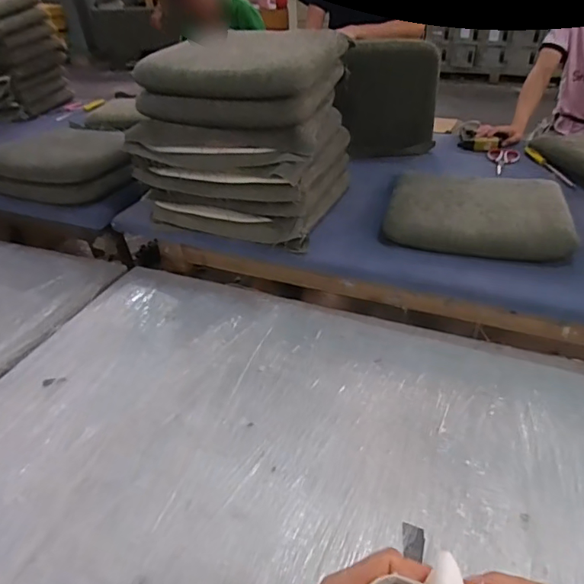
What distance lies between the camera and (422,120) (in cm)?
155.7

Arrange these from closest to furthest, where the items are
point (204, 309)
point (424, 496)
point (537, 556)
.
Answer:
point (537, 556) → point (424, 496) → point (204, 309)

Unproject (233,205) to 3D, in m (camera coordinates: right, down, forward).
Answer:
(-0.147, -0.218, 1.223)

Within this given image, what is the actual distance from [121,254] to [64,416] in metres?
0.643

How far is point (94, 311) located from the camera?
1292mm

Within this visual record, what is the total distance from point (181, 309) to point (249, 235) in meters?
0.261

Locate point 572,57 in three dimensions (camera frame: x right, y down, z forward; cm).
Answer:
(102.7, -85.7, 177.8)

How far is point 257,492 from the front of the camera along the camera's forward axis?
84.9 centimetres

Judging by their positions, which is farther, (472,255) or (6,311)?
(6,311)

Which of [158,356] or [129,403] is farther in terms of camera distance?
[158,356]

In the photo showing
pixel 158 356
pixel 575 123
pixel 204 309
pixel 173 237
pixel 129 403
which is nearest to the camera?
pixel 129 403

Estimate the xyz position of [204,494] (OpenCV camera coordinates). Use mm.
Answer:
(-153, 355, 853)

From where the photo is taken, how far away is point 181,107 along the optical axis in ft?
3.716

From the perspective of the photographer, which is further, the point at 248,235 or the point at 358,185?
the point at 358,185

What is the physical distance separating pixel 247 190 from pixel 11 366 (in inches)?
27.18

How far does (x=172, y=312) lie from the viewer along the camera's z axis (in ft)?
4.134

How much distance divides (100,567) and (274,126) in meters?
0.897

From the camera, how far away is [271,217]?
1208 mm

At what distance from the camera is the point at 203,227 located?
1.333 meters

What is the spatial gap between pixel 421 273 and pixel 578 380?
15.91 inches

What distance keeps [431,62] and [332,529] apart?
1261mm

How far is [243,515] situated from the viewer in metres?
0.818

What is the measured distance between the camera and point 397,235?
1185mm
